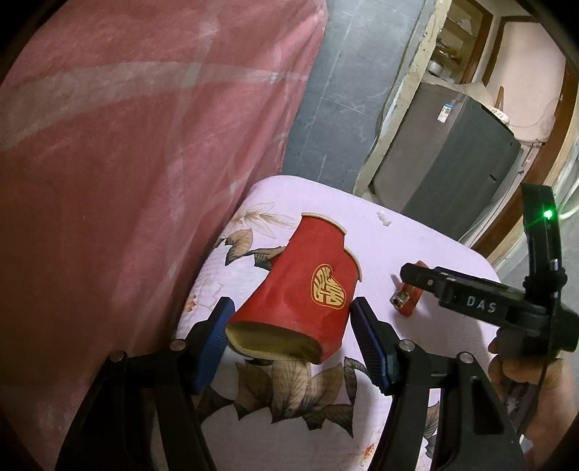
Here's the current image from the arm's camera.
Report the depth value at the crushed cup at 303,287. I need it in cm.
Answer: 10.0 centimetres
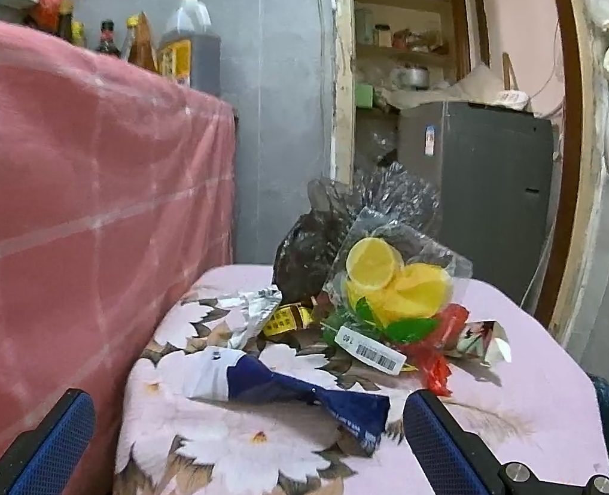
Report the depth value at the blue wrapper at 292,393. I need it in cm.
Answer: 22.6 centimetres
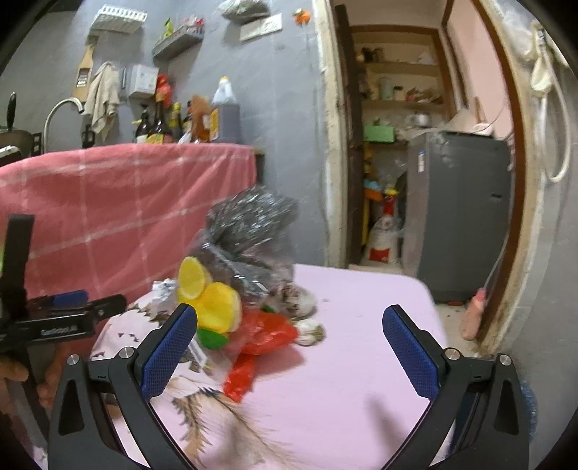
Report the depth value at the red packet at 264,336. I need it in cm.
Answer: 17.3 centimetres
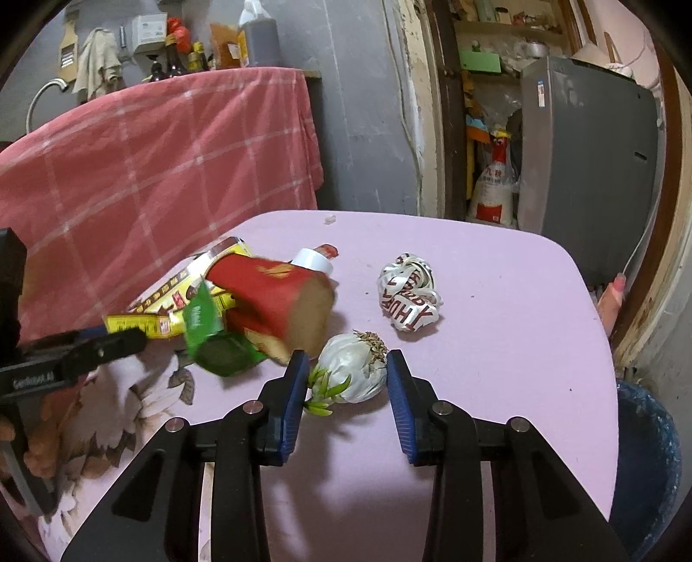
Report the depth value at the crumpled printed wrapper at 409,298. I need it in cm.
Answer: 15.7 centimetres
